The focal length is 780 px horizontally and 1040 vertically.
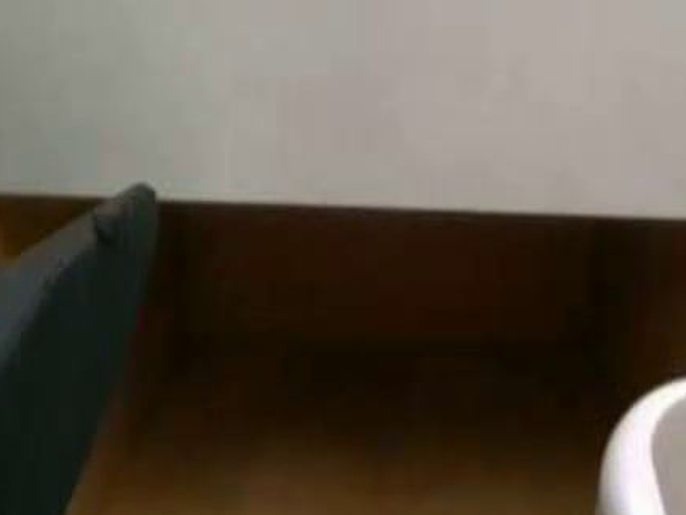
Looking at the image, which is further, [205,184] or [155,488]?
[155,488]

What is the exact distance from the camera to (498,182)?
0.359 metres

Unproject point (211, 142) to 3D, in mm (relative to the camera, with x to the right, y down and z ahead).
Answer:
(-61, -41, 367)

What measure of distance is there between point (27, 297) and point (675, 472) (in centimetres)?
21.7

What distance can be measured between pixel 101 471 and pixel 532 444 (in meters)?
0.312

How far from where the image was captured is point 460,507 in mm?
549

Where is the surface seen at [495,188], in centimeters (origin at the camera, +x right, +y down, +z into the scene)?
(7.1, -2.4, 35.9)

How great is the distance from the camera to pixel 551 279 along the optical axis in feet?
2.269

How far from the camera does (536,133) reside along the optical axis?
0.349m

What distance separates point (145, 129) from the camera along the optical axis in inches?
14.49

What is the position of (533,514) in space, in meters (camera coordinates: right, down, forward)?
(0.133, 0.133, 0.541)

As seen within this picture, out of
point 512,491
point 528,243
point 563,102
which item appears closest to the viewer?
point 563,102

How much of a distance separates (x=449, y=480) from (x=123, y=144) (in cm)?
31.1

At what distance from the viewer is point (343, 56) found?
34.6cm

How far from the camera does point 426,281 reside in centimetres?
70.1

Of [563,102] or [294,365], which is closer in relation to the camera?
[563,102]

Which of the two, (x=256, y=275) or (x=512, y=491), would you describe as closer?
(x=512, y=491)

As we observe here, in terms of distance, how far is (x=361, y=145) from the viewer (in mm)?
360

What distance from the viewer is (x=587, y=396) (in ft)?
2.100

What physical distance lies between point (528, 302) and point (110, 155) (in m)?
0.432

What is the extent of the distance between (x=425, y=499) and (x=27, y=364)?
1.608ft

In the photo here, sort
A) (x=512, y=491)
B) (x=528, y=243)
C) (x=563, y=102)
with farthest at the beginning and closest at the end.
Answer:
1. (x=528, y=243)
2. (x=512, y=491)
3. (x=563, y=102)

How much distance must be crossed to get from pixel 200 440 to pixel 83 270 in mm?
525
